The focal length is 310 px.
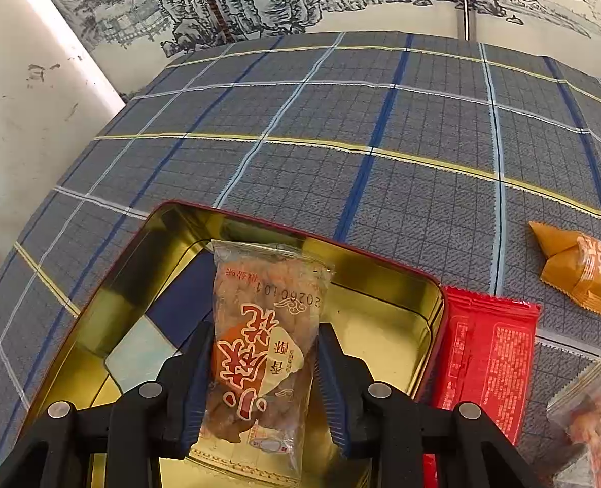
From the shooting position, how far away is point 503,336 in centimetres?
13.0

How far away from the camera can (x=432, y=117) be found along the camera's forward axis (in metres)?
0.247

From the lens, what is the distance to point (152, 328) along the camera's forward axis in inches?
6.73

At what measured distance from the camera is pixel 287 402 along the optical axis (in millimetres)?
97

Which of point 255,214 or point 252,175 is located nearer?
point 255,214

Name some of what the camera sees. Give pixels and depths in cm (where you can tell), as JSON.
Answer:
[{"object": "orange packet", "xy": [580, 272]}, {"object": "red packet", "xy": [484, 363], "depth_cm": 12.6}]

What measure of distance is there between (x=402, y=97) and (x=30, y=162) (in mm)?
1006

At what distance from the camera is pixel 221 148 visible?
0.288m

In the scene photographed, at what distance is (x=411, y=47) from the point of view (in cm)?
33.3

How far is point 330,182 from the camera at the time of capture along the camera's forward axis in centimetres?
23.0

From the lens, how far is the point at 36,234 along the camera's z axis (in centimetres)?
31.2

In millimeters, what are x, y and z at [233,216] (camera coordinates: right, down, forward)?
(-35, -15, 161)

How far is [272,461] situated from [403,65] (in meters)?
0.382

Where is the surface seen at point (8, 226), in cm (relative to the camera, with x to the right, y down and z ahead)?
(-88.4, -5.9, 63.8)

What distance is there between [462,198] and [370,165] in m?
0.074

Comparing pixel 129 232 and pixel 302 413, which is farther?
pixel 129 232

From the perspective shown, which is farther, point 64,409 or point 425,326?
point 425,326

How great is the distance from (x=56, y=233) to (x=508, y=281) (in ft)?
1.458
